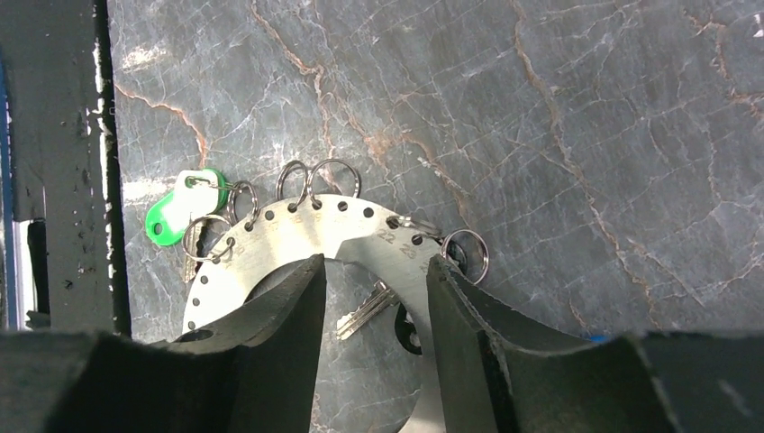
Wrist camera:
Figure out the distance from the fingertips to the green key.
A: 105 millimeters B: 230 millimeters
Answer: A: 105 millimeters
